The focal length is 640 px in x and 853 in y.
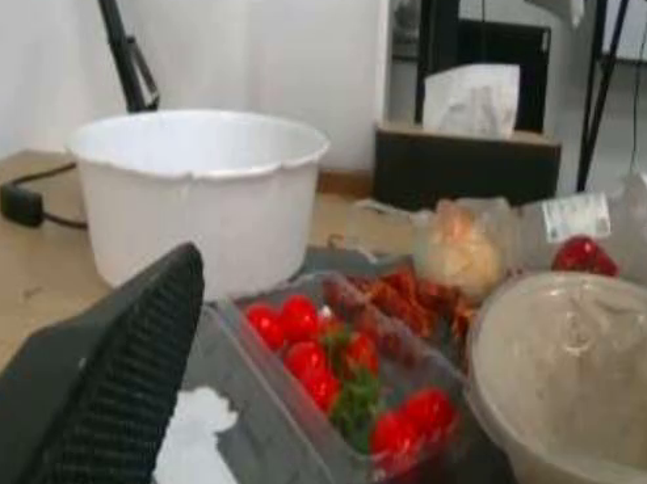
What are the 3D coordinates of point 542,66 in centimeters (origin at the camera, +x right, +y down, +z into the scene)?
(96.1, -57.1, 265.8)

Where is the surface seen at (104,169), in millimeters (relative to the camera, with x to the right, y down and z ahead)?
(-161, -41, 503)

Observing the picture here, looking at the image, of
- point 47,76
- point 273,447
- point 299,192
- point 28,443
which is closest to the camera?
point 28,443

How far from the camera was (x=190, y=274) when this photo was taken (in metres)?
0.115

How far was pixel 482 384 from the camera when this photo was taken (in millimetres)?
301

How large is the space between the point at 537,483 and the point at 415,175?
478 millimetres

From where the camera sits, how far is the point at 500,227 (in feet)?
1.777

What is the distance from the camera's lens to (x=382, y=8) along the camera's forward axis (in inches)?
31.92

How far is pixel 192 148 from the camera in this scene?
26.81 inches

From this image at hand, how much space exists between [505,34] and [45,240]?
7.781 ft

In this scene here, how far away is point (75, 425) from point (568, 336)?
0.365 meters

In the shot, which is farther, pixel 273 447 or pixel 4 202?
pixel 4 202

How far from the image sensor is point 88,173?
0.520m

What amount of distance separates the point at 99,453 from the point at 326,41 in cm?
74.1

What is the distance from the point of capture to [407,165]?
74.6 centimetres

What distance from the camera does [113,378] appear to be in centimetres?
9.1

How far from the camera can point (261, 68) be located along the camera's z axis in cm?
81.6

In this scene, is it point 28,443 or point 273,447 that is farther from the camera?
point 273,447

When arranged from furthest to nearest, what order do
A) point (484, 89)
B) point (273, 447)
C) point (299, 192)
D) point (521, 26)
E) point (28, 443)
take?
1. point (521, 26)
2. point (484, 89)
3. point (299, 192)
4. point (273, 447)
5. point (28, 443)

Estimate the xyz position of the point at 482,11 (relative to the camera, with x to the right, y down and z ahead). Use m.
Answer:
(0.683, -0.735, 2.622)

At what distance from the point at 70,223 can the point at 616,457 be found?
21.22 inches

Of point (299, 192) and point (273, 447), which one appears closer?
point (273, 447)

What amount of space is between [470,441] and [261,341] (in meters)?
0.137
